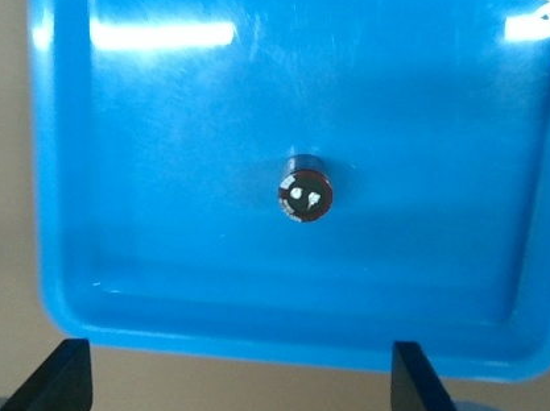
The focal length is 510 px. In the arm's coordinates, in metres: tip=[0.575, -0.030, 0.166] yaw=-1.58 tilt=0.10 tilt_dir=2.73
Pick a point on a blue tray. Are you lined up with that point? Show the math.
Blue tray: at (446, 62)
Going straight down, the gripper lands at: (268, 223)
Gap right in the picture ≈ 0.109 m
Gap up in the picture ≈ 0.101 m
Picture right, in the arm's axes = (cos(yaw), sin(yaw)) = (cos(-1.58), sin(-1.58)) = (-0.009, -1.000)
Picture up, in the arm's axes = (-sin(yaw), cos(yaw)) = (1.000, -0.009)
Move = gap right · picture right + gap up · picture up = 0.109 · (-0.009, -1.000) + 0.101 · (1.000, -0.009) = (0.100, -0.110) m
Target = tip + move = (0.575, -0.030) + (0.100, -0.110) = (0.675, -0.140) m
Distance to move = √(0.100² + (-0.110)²) = 0.149 m
Lined up (within 0.02 m)? 0.149 ≥ 0.02, so no
